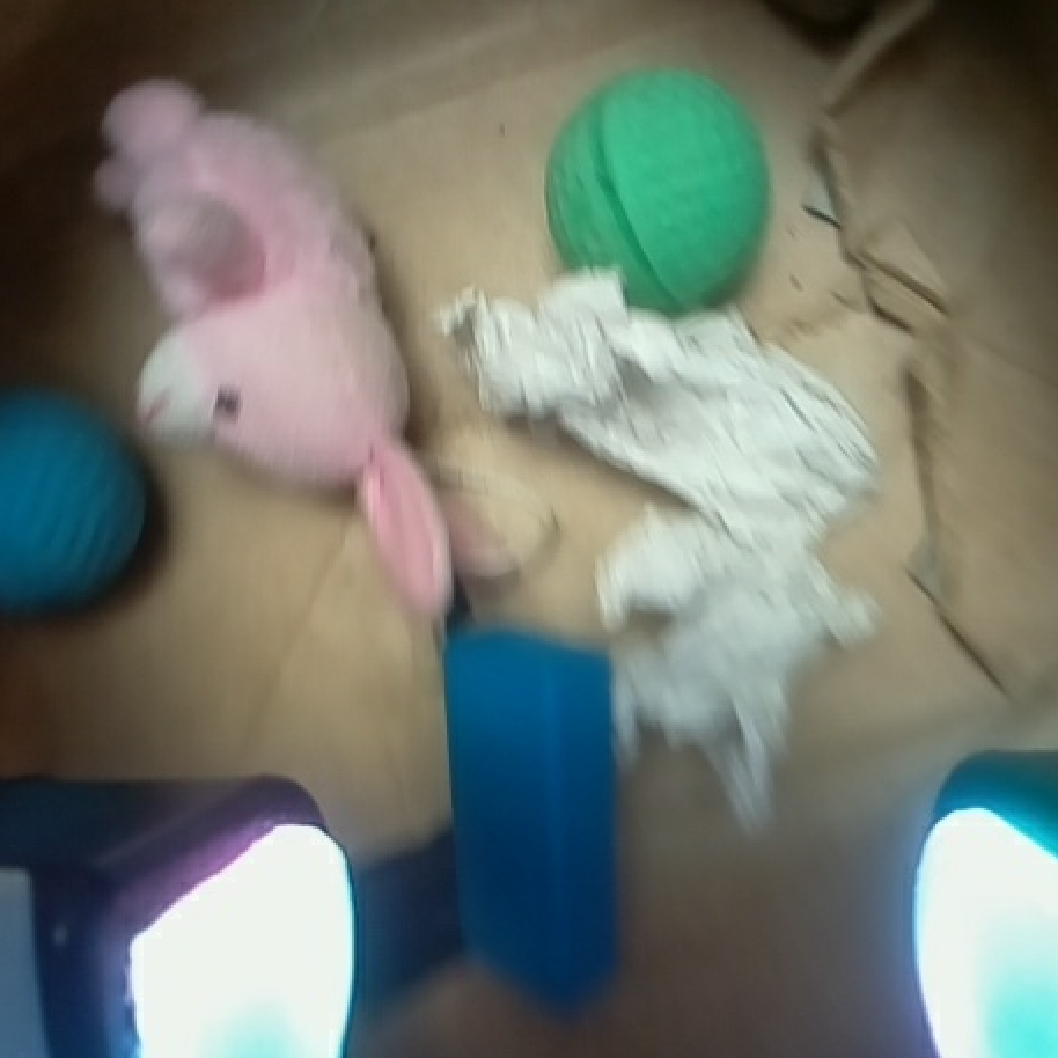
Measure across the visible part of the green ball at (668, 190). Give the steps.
Actual size ≈ 4.1 cm
Opposite edges: (547, 190), (769, 190)
Size in the image = 769 - 547 = 222 px
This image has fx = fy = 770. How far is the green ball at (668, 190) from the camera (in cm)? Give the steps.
Distance = focal length * actual size / size in the image = 770 * 4.1 / 222 = 14.2 cm
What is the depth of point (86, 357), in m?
0.157
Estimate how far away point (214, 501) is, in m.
0.157
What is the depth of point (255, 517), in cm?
15.8
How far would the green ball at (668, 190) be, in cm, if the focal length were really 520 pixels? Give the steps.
Distance = focal length * actual size / size in the image = 520 * 4.1 / 222 = 9.6 cm
